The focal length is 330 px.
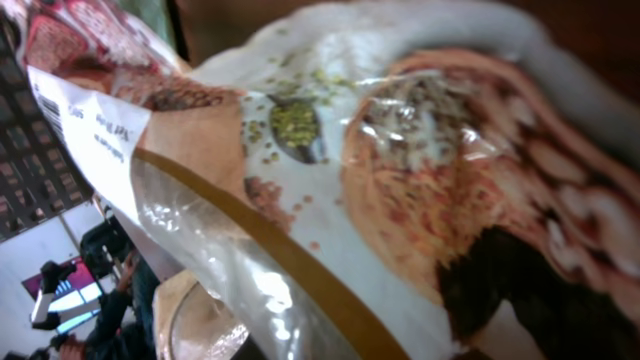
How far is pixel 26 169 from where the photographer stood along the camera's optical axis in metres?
0.40

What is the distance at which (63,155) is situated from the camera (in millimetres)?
423

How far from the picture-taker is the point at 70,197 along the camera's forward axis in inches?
17.59

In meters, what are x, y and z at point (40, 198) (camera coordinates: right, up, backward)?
(-0.361, -0.026, -0.419)

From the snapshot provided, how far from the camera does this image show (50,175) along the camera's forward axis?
41.7 centimetres

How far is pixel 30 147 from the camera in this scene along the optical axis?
39.3cm

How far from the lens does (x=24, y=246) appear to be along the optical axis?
2.12 meters

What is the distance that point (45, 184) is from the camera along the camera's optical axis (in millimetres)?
417

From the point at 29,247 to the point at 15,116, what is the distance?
2405 mm

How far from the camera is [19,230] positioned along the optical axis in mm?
416

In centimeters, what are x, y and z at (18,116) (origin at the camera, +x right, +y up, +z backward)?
(-35.0, 7.3, -37.7)

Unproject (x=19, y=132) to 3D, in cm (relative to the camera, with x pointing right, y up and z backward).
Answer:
(-35.3, 5.5, -38.1)

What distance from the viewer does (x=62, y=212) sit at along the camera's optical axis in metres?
0.45
